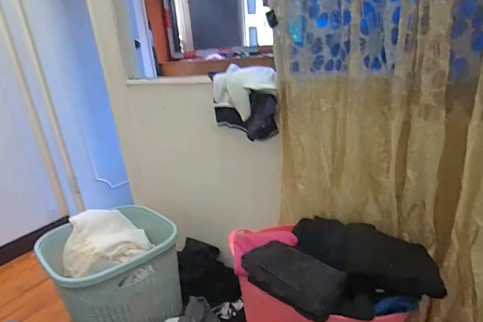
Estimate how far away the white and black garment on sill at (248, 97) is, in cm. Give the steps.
Edge pixels: (251, 66), (251, 141)
Real size ≈ 22.3 cm
Apparent size = 141 - 66 = 75 px
Focal length ≈ 330 px
Depth = focal length * real size / apparent size = 330 * 22.3 / 75 = 98.1 cm
